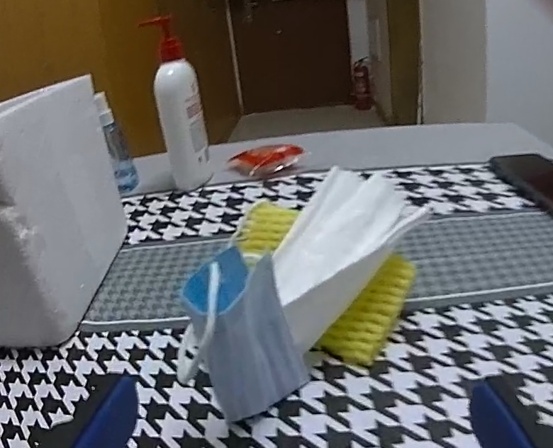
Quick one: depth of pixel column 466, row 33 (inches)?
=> Roughly 52.8 in from the viewpoint.
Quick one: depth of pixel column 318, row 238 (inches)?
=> Roughly 9.6 in from the viewpoint.
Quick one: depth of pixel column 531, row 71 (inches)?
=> Roughly 47.4 in from the viewpoint.
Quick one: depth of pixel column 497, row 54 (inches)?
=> Roughly 47.1 in from the viewpoint.
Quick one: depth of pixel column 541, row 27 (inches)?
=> Roughly 44.3 in from the viewpoint.
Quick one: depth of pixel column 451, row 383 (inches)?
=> Roughly 8.1 in from the viewpoint.
